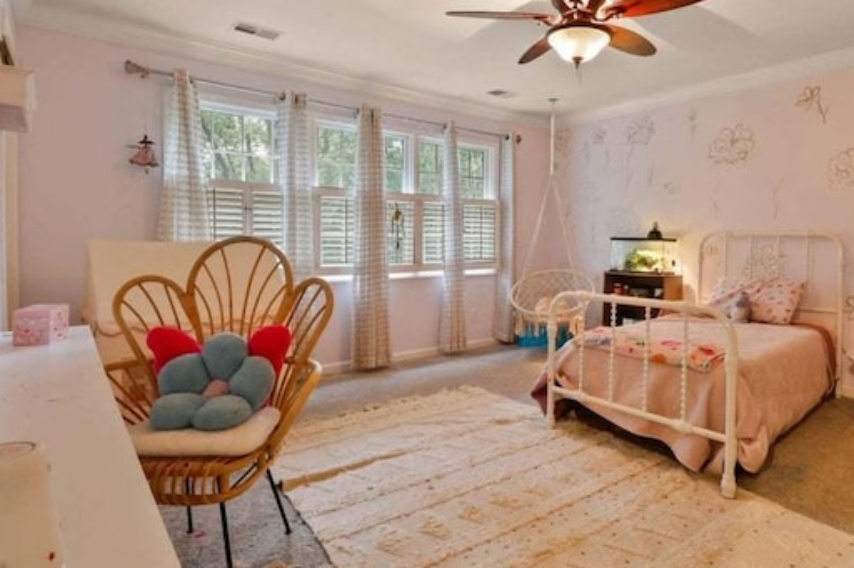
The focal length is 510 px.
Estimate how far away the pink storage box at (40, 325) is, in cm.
179.9
